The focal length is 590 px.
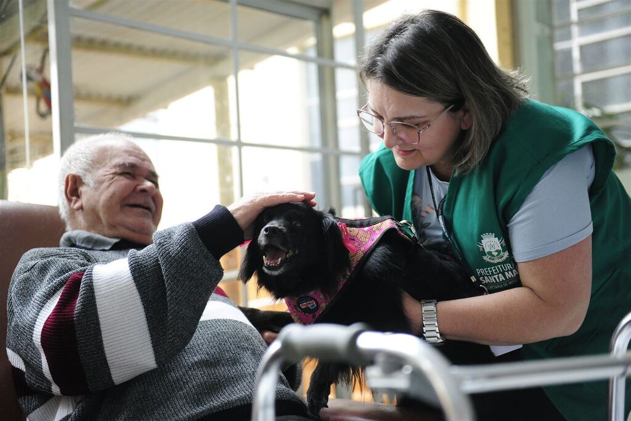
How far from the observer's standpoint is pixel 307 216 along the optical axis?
4.36 feet

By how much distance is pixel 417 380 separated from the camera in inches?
19.9

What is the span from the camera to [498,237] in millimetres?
1167

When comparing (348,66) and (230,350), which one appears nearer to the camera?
(230,350)

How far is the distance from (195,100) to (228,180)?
0.38 metres

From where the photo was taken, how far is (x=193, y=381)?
3.91ft

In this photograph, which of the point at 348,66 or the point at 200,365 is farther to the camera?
the point at 348,66

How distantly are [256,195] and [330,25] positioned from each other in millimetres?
1996

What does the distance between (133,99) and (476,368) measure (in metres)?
2.20

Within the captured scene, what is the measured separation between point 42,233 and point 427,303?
1.00m

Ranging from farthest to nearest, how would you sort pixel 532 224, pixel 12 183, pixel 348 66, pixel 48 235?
pixel 348 66 → pixel 12 183 → pixel 48 235 → pixel 532 224

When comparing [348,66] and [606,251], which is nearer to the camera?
[606,251]

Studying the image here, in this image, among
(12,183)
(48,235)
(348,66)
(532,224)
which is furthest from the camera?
(348,66)

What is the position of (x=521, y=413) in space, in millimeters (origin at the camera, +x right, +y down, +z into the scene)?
(448, 442, 1279)

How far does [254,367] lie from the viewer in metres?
1.29

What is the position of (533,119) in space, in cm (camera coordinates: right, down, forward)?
(44, -18, 118)

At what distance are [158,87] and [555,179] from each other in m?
1.85

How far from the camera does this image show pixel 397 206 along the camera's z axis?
1500 mm

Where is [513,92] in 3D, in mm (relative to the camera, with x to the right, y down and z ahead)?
(415, -246, 1228)

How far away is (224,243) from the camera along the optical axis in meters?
1.15

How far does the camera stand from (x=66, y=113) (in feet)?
6.68

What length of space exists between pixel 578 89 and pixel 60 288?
2675 millimetres

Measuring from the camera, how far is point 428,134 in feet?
3.95
